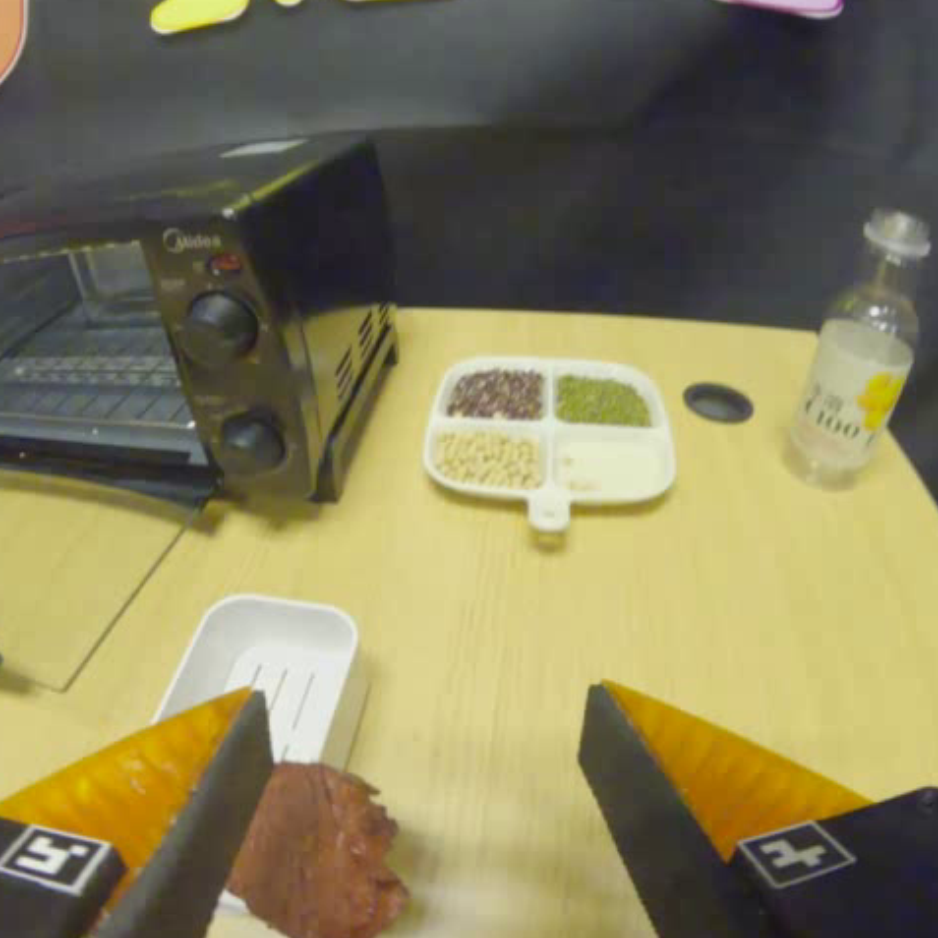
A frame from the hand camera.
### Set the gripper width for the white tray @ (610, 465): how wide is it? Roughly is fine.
161 mm

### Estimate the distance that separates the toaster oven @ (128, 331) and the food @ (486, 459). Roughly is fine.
336 mm

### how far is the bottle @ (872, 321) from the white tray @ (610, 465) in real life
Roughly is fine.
192 mm

